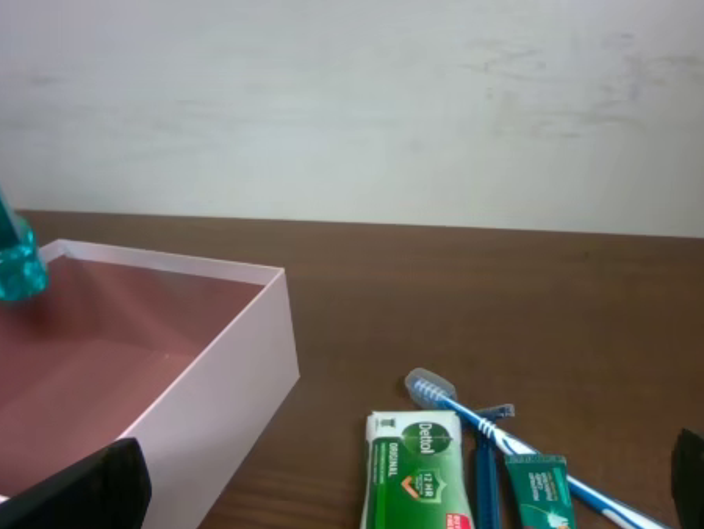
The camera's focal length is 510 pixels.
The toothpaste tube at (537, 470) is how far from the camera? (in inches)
11.0
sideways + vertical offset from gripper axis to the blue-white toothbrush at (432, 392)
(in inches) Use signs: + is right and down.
(1.0, 5.3)
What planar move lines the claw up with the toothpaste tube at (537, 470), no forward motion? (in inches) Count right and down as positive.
(3.2, 5.6)
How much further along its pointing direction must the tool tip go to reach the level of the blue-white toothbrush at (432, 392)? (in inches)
7.9
